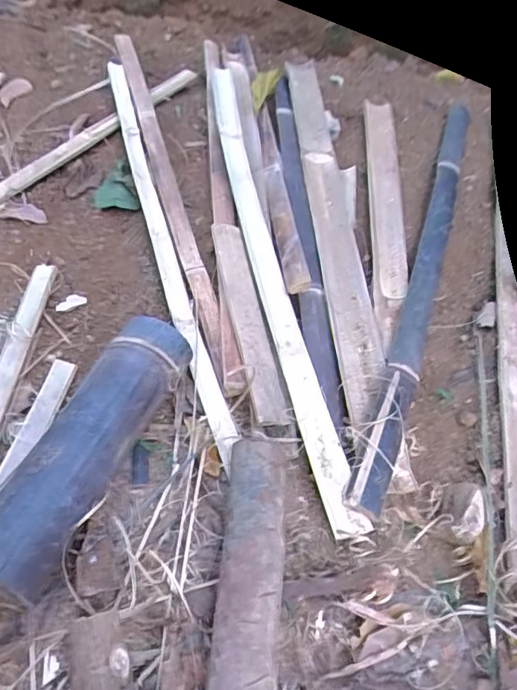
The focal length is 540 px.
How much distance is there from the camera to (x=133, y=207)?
0.876 metres

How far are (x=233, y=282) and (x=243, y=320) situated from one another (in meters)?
0.064

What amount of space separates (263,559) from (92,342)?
0.366 metres

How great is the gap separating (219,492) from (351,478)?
0.146 meters

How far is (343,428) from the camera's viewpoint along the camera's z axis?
62.9 centimetres

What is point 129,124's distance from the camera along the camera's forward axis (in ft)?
3.138

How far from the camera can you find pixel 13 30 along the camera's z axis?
4.121 feet

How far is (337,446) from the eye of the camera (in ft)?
1.996

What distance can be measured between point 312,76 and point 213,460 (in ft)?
2.703

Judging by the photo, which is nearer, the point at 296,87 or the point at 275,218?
the point at 275,218

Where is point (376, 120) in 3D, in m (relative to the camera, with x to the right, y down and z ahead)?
(0.230, -0.438, 1.044)

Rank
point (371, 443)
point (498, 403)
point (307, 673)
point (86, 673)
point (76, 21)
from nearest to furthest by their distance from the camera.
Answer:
point (86, 673) < point (307, 673) < point (371, 443) < point (498, 403) < point (76, 21)

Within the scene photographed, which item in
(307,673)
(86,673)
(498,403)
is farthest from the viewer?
(498,403)

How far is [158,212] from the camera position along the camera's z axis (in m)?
0.820

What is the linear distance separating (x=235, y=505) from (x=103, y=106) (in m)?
0.816

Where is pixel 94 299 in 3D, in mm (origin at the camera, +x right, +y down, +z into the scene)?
(-229, -63, 747)

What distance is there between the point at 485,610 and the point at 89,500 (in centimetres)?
39.4

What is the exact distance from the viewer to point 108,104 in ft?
3.292

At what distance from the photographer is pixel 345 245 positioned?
2.696 ft

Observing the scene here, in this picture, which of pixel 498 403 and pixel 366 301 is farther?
pixel 366 301

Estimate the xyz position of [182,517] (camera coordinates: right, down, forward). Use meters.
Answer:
(-0.079, 0.179, 0.556)

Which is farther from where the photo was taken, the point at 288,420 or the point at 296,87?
the point at 296,87

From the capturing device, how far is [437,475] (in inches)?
24.54
